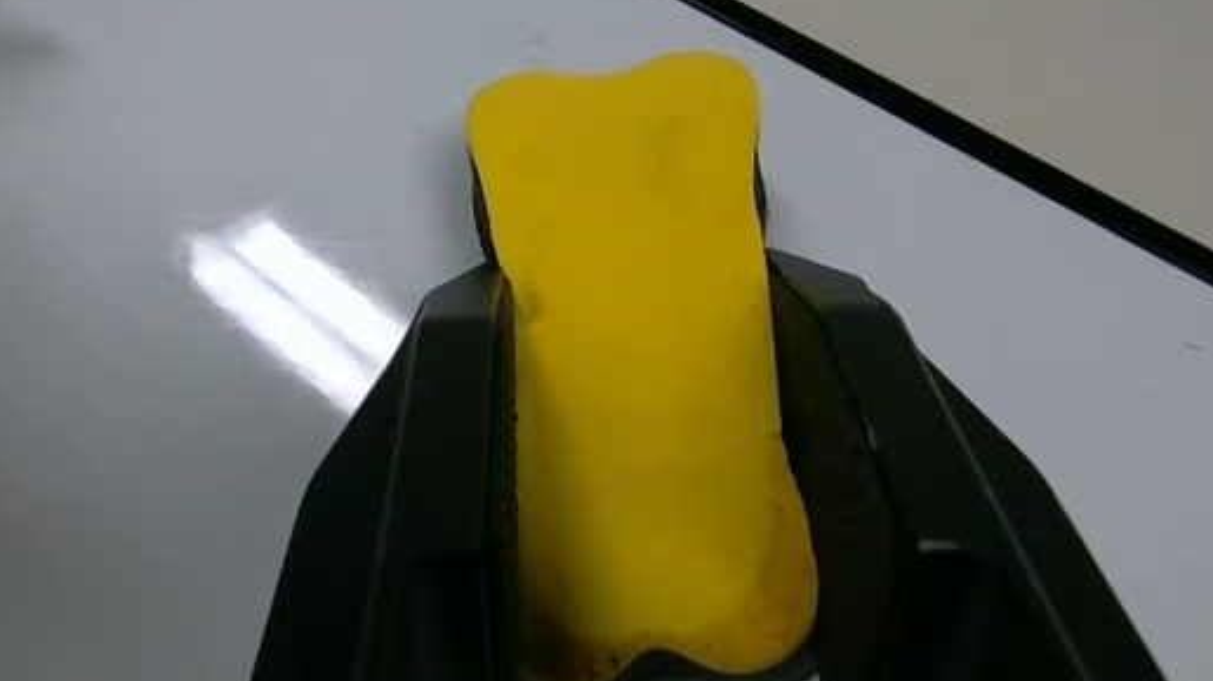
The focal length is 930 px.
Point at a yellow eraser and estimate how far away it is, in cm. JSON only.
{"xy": [663, 521], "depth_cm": 8.4}
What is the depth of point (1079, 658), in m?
0.057
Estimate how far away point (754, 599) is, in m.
0.080
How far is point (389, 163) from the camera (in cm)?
13.3
